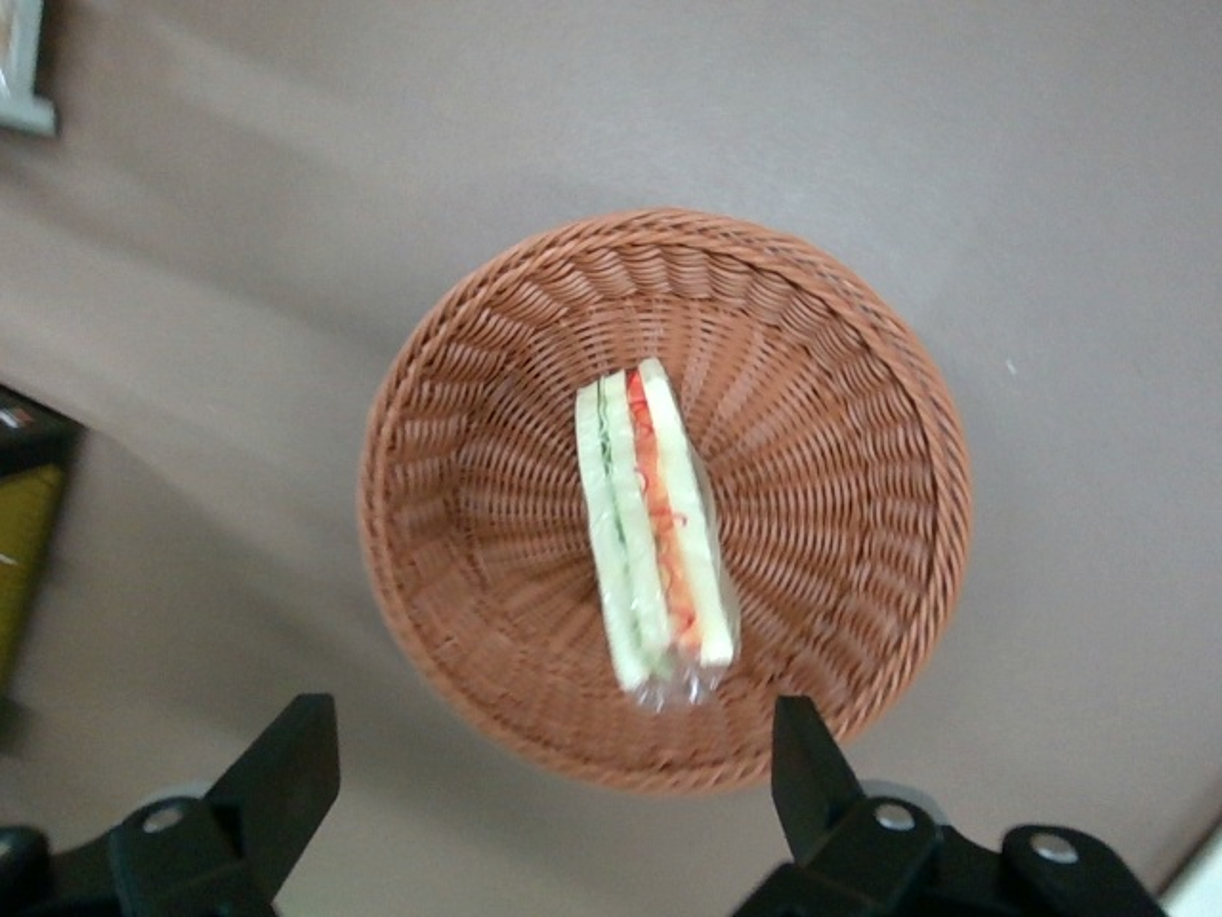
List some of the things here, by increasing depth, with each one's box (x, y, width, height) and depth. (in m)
- wrapped sandwich: [575, 359, 164, 350], 0.299 m
- brown wicker basket: [359, 210, 611, 583], 0.379 m
- black and yellow box: [0, 388, 80, 304], 0.399 m

